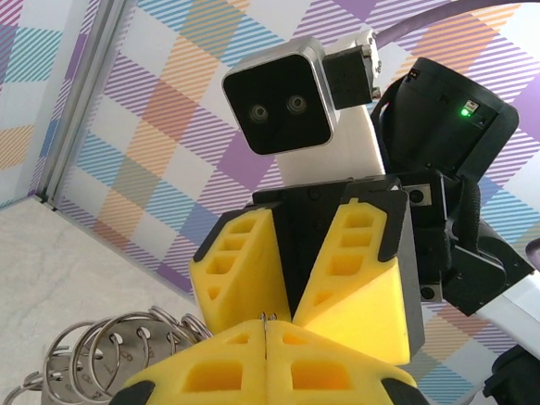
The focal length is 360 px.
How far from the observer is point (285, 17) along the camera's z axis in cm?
59.5

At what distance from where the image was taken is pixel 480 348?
73.7 cm

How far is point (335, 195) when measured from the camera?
168 mm

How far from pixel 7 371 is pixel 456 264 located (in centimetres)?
55.2

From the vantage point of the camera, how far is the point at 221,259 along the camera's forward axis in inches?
5.49

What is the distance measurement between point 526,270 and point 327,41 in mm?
470

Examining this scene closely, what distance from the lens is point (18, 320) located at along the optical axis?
0.526 meters

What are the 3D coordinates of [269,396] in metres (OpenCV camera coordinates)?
(0.000, 0.031, 0.058)

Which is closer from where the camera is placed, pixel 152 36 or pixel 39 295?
pixel 39 295

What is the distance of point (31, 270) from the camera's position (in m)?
0.602

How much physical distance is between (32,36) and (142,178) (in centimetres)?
31.1

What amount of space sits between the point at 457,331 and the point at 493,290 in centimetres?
57.8

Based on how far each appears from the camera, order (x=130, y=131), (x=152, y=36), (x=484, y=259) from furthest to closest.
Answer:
(x=130, y=131) → (x=152, y=36) → (x=484, y=259)

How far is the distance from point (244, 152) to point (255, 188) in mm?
74

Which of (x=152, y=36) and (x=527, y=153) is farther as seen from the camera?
(x=152, y=36)

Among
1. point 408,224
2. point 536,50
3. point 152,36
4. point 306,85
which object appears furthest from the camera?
point 152,36

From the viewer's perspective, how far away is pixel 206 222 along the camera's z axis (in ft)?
2.497

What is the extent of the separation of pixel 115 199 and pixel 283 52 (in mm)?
720

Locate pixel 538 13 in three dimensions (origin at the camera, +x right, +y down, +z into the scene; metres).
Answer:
(0.387, -0.272, 0.527)

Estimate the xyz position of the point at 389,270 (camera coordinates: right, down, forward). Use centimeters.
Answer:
(3.5, 2.0, 10.6)

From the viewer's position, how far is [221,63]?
2.105ft

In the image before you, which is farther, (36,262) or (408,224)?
(36,262)

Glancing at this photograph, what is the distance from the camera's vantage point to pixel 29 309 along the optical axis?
1.796 feet
